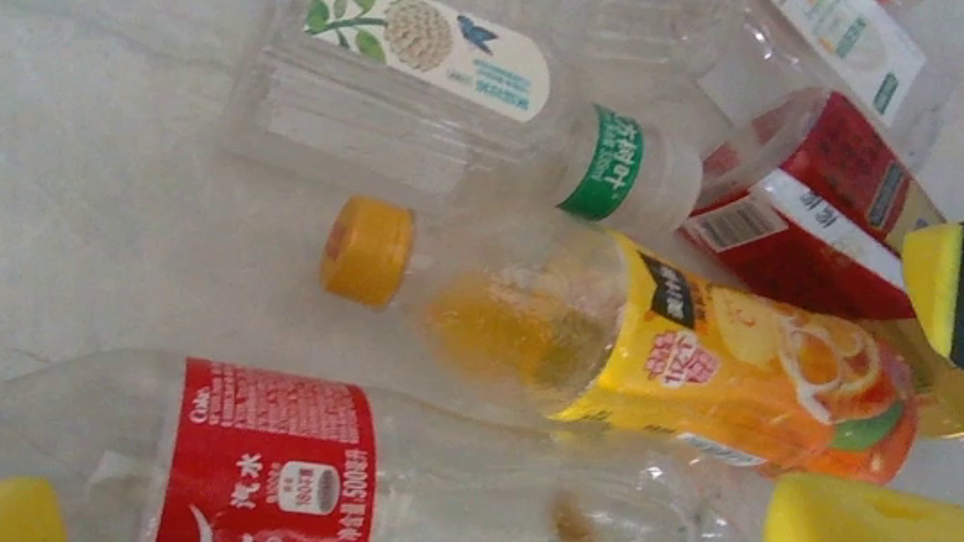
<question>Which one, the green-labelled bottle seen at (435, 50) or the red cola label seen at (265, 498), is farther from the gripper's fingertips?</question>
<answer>green-labelled bottle</answer>
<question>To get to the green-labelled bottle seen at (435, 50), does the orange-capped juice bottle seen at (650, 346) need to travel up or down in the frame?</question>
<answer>up</answer>
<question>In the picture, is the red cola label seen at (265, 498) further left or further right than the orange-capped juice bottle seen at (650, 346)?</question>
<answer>left</answer>
